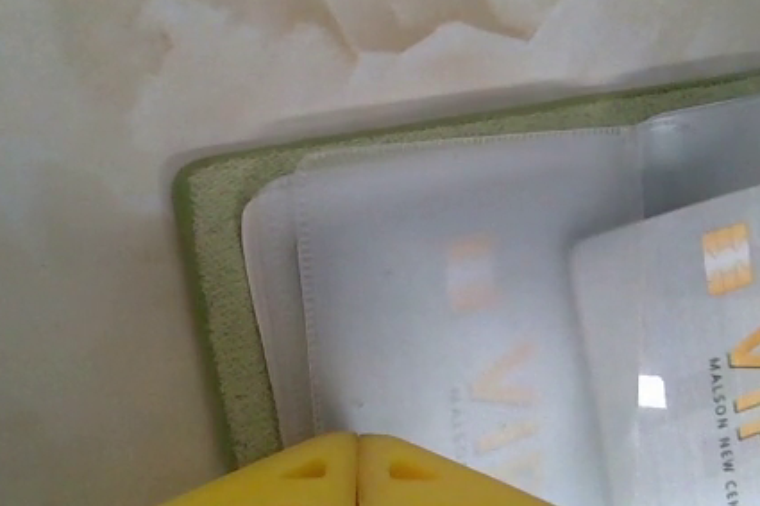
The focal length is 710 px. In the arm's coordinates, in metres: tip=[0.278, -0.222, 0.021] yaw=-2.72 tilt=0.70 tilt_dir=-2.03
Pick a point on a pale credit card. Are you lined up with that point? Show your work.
Pale credit card: pixel (726, 306)
Going straight down, the gripper lands at: (322, 450)
Gap right in the picture: about 0.066 m
Gap up in the picture: about 0.018 m
Picture right, in the arm's axes = (cos(yaw), sin(yaw)) = (cos(-2.72), sin(-2.72)) = (-0.912, -0.409)
Picture up, in the arm's axes = (-sin(yaw), cos(yaw)) = (0.409, -0.912)
Move = gap right * picture right + gap up * picture up = 0.066 * (-0.912, -0.409) + 0.018 * (0.409, -0.912) = (-0.053, -0.043) m
New position = tip + move = (0.278, -0.222) + (-0.053, -0.043) = (0.225, -0.265) m
Length of the move = sqrt((-0.053)^2 + (-0.043)^2) = 0.068 m
Lined up (within 0.02 m)? 0.068 >= 0.02, so no
